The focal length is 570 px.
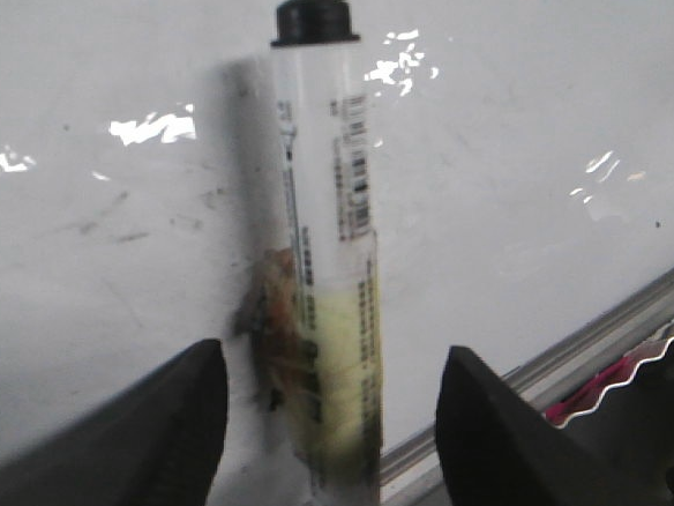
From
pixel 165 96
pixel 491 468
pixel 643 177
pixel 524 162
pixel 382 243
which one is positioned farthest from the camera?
pixel 643 177

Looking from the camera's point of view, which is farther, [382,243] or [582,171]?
[582,171]

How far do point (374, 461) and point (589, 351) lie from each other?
132 mm

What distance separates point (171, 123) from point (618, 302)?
0.615ft

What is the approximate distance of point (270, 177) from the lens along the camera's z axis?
12.5 centimetres

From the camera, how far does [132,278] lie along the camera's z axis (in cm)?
11.4

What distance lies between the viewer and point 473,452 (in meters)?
0.095

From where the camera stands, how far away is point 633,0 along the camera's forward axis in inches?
7.25

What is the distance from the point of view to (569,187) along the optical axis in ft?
0.621

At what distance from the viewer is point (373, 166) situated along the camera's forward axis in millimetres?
140

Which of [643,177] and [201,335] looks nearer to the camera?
[201,335]

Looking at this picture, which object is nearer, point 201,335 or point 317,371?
point 317,371

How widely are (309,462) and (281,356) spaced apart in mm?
21

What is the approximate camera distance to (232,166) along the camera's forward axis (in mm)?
119

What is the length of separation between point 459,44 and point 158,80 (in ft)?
0.262

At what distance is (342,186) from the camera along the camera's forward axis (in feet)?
0.288

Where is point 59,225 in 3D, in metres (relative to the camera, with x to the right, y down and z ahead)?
(-0.050, -0.005, 0.104)

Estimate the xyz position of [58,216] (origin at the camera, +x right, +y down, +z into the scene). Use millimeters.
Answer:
(-50, -7, 103)

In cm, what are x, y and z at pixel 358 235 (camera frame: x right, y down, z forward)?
(0.4, -0.3, 9.3)

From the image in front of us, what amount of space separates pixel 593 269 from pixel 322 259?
0.495 ft

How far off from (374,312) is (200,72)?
58mm

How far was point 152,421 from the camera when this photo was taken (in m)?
0.083

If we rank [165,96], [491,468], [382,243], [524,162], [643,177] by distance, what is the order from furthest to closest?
[643,177] → [524,162] → [382,243] → [165,96] → [491,468]
